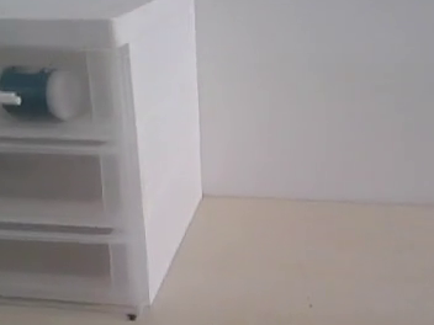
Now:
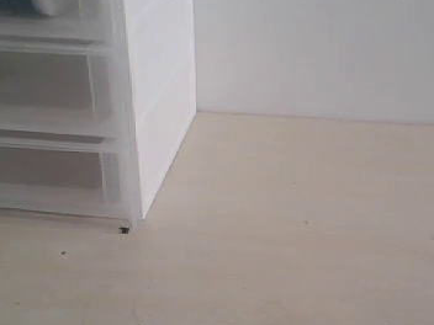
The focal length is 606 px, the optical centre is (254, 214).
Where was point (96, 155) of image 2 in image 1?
[105, 246]
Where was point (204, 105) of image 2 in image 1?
[210, 189]
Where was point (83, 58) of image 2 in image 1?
[95, 157]
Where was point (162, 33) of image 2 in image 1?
[168, 129]
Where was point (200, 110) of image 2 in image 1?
[206, 194]
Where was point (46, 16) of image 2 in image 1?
[61, 120]
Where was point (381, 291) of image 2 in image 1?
out of view
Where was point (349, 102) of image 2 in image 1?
[347, 185]
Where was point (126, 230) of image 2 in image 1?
[133, 317]
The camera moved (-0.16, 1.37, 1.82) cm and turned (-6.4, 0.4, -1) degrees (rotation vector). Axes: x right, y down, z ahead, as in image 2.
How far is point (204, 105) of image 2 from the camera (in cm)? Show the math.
Same point in image 1: (210, 189)
Lens distortion: small
With the camera's turn undone = (210, 189) rotated by (6.4, -0.4, 1) degrees = (206, 120)
Parallax in y = 120 - 105 = 15 px
Pixels from centre = 120 - 214 = -94 px
Depth = (focal length * move down - pixels from centre * move ahead) / parallax = (606 * 1.37 - (-94) * 1.82) / 15 = (830.22 - (-171.08)) / 15 = 1001.3 / 15 = 66.8 cm
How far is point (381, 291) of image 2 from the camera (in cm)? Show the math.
Same point in image 1: out of view, so can't triangulate
Depth ≈ 42.7 cm
